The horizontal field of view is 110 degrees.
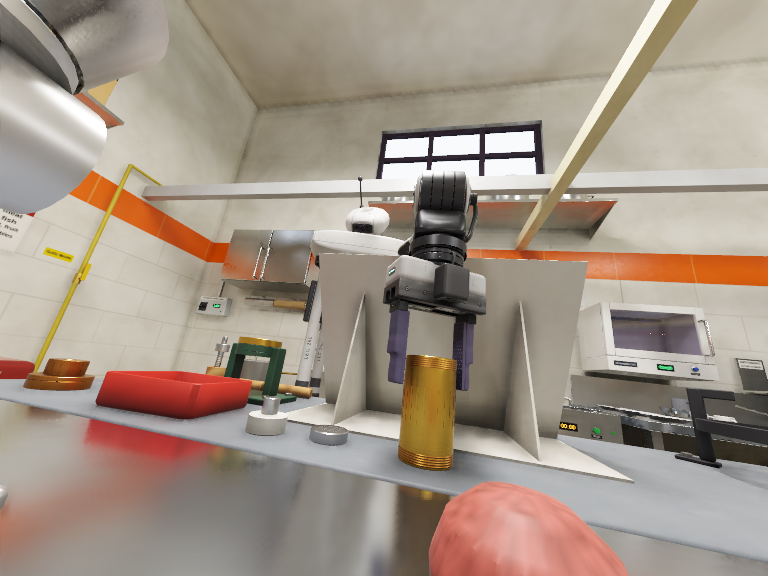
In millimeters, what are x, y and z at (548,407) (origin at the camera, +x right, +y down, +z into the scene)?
(273, 198, 446)

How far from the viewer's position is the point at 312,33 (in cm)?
259.0

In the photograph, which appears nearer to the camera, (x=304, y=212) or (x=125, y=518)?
(x=125, y=518)

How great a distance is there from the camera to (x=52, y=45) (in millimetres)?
147

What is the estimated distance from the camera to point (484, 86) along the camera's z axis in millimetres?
2871

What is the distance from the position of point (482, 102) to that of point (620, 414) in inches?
117.10

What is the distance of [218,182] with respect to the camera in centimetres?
293.5

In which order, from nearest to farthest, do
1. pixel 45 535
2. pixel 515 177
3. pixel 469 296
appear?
pixel 45 535 → pixel 469 296 → pixel 515 177

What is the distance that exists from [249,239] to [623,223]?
3.182 m

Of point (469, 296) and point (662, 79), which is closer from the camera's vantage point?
point (469, 296)

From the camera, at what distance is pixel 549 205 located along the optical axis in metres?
1.669

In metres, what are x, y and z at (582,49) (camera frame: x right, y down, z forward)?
(1.814, -2.179, 2.461)

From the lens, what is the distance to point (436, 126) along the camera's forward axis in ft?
9.323

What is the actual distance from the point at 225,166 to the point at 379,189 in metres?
2.251

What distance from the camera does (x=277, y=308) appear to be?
2524 mm

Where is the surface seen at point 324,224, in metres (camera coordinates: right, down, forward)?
(-0.602, -0.643, 2.726)

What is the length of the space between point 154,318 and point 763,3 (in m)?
5.484

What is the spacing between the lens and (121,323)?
211.7cm

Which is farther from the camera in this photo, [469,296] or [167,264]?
[167,264]

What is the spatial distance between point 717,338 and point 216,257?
4.228 meters

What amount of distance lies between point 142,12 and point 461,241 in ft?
1.003

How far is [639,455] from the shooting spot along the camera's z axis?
1.384 feet

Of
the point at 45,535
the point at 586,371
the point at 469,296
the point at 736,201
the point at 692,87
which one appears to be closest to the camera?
the point at 45,535
